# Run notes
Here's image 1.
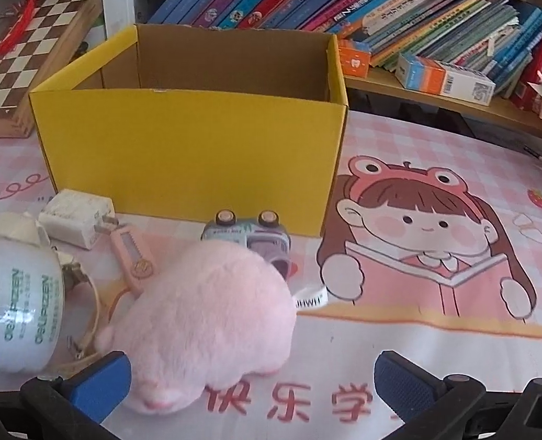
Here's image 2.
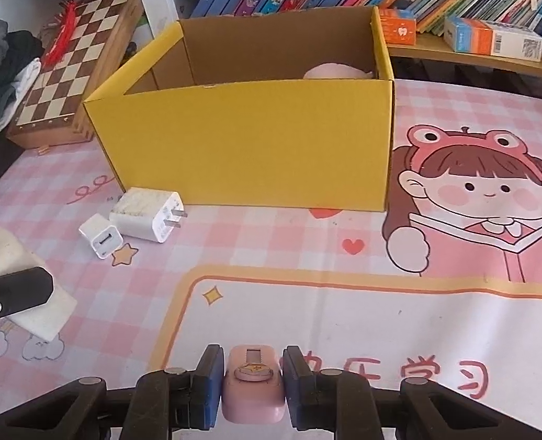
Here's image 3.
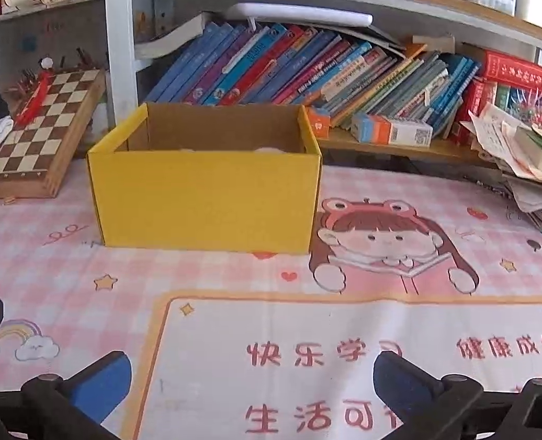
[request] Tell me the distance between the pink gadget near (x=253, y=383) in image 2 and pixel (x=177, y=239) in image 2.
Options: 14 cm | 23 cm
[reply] 23 cm
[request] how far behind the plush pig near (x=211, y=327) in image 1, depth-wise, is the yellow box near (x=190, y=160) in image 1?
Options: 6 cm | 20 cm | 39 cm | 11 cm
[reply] 11 cm
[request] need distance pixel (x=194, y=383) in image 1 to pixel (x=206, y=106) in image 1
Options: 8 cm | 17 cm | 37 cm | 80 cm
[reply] 17 cm
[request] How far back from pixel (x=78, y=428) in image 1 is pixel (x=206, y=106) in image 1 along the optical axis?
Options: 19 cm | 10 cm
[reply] 19 cm
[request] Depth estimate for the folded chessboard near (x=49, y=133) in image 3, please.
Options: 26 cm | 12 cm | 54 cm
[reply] 54 cm
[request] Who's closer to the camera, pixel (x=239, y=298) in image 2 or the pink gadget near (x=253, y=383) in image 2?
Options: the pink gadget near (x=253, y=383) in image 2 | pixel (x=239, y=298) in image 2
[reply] the pink gadget near (x=253, y=383) in image 2
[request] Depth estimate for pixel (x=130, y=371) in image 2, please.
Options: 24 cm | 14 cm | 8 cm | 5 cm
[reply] 24 cm
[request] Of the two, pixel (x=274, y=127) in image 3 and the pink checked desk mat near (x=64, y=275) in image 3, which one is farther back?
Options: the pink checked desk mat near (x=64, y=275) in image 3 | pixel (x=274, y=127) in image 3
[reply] pixel (x=274, y=127) in image 3
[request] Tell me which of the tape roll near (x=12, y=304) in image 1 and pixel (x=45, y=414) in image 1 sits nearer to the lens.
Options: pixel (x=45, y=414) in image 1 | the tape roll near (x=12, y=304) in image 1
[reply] pixel (x=45, y=414) in image 1
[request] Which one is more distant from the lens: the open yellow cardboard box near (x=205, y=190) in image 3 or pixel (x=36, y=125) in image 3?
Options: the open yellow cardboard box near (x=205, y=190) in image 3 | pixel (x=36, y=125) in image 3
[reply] pixel (x=36, y=125) in image 3
